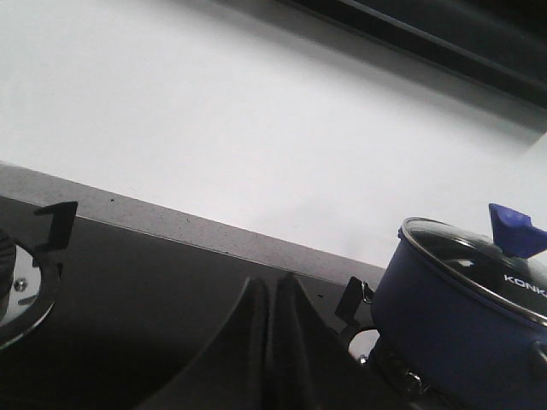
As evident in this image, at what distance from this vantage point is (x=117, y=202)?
0.549 metres

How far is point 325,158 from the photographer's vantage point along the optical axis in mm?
584

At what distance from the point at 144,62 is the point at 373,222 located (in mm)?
384

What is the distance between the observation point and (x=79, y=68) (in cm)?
50.4

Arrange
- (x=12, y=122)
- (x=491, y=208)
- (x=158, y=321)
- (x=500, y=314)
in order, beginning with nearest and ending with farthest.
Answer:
(x=500, y=314)
(x=491, y=208)
(x=158, y=321)
(x=12, y=122)

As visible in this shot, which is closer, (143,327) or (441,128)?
(143,327)

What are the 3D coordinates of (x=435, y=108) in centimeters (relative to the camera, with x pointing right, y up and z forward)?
(22.1, 10.8, 57.9)

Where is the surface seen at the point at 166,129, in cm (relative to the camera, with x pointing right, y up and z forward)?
(-13.8, 7.5, 54.3)

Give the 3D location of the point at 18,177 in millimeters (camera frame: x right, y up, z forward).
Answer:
(-310, 13, 517)

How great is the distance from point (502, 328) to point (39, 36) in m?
0.536

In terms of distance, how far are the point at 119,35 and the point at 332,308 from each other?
405 mm

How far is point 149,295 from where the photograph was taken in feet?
1.334

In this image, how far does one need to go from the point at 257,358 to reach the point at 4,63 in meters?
0.554

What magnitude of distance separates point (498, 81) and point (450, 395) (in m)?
0.377

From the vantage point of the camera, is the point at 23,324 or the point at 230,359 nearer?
the point at 230,359

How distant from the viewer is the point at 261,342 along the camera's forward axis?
0.242 feet

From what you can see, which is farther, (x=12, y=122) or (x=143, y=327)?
(x=12, y=122)

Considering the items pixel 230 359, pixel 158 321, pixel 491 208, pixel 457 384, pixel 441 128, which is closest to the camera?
pixel 230 359

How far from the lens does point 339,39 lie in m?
0.531

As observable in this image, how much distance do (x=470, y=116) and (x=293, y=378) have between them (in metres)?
0.603

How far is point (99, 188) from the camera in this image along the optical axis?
0.562m

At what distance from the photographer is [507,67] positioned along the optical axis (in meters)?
0.511

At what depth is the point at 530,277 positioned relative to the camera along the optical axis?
30.8cm
